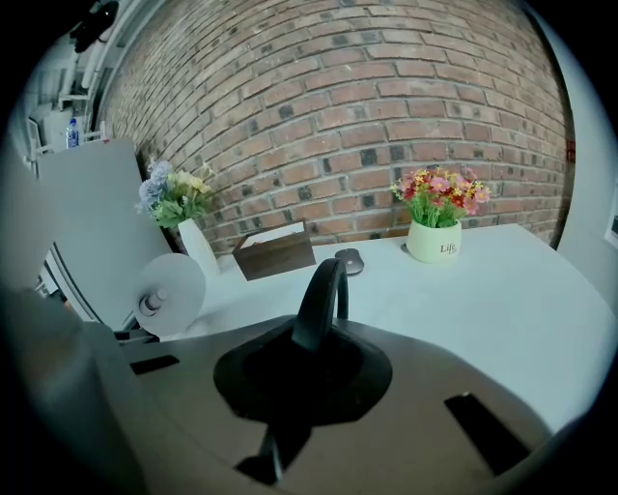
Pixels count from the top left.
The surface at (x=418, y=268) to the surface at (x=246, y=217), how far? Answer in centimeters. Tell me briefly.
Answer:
From the surface at (x=418, y=268) to the surface at (x=246, y=217) it is 51.8cm.
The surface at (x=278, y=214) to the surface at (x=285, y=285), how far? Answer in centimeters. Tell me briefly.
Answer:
From the surface at (x=278, y=214) to the surface at (x=285, y=285) it is 23.4cm.
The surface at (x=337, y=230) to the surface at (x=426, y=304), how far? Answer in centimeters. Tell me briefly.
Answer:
From the surface at (x=337, y=230) to the surface at (x=426, y=304) it is 30.4cm.
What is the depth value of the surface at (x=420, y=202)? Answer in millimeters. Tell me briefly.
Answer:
In camera coordinates, the surface at (x=420, y=202) has a depth of 231mm.
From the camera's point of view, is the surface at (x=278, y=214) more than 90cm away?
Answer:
No
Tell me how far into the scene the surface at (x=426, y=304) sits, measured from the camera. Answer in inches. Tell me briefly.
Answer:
The range from the camera to the surface at (x=426, y=304) is 7.4in.
